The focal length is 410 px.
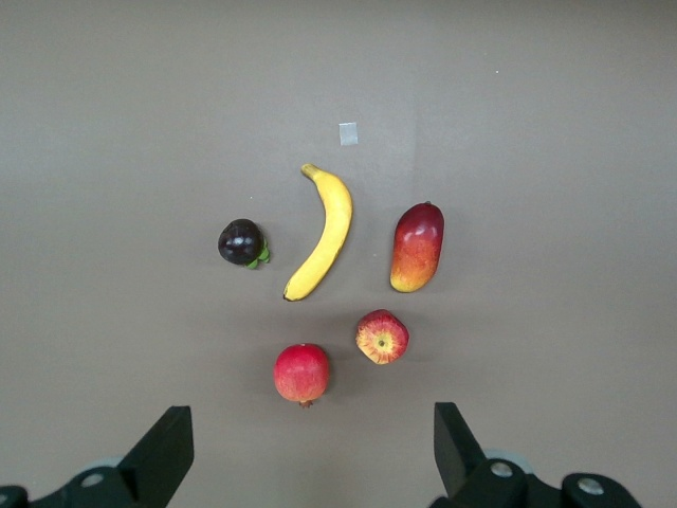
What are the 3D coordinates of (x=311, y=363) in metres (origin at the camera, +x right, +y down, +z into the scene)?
(-0.040, 0.139, 0.543)

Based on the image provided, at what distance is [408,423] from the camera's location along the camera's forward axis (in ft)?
1.981

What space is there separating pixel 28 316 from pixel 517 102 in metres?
0.777

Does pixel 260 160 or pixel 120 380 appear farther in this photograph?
pixel 120 380

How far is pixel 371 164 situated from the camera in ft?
1.862

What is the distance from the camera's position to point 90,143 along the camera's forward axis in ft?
1.916

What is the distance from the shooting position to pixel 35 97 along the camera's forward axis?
22.86 inches

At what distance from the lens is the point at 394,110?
21.95 inches

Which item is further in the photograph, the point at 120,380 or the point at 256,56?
the point at 120,380

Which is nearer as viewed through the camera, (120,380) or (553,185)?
(553,185)

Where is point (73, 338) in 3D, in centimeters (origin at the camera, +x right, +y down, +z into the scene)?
(-40.8, 12.1, 61.8)

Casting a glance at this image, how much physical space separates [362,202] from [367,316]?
0.158 m

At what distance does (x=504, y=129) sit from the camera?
1.813 ft

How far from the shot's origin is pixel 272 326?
601 millimetres

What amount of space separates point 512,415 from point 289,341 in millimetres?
343

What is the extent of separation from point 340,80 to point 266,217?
0.213 meters

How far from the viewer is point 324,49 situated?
55.3cm

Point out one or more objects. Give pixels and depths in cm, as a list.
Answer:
- banana [327,234]: 54.8 cm
- apple [381,337]: 53.2 cm
